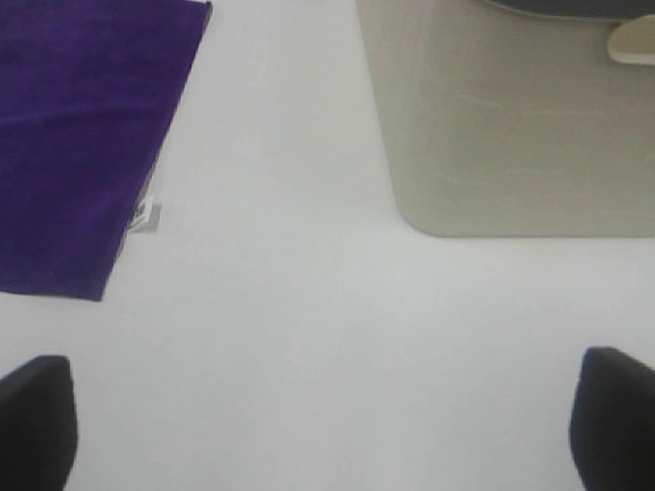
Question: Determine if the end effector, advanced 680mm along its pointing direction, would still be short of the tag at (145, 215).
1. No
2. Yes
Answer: 1.

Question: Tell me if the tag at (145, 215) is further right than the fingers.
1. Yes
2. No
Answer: 2.

